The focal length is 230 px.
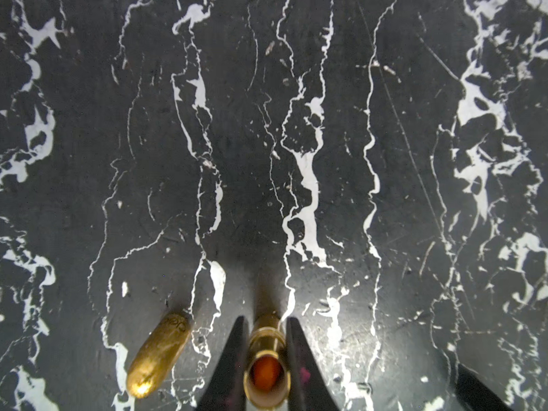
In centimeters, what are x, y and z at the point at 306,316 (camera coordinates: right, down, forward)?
(1.9, 6.1, 13.6)

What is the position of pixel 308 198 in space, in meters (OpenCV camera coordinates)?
(0.019, -0.004, 0.131)

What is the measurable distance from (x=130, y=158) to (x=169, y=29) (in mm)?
68

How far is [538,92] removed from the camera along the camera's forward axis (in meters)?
0.129

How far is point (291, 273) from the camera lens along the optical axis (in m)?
0.134

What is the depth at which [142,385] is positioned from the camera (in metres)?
0.101

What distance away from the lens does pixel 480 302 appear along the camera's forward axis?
138mm

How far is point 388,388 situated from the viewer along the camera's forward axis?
0.141 m

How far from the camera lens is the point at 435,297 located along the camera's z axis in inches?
5.40

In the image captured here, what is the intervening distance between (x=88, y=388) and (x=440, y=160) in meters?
0.240

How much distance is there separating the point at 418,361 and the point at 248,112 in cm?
16.9

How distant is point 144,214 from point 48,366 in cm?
10.3

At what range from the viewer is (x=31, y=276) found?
0.130 meters

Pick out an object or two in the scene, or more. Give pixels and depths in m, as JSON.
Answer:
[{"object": "marble table", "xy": [412, 213], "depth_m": 0.133}, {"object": "uncapped gold lipstick tube", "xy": [266, 338], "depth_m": 0.094}]

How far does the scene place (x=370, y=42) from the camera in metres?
0.125
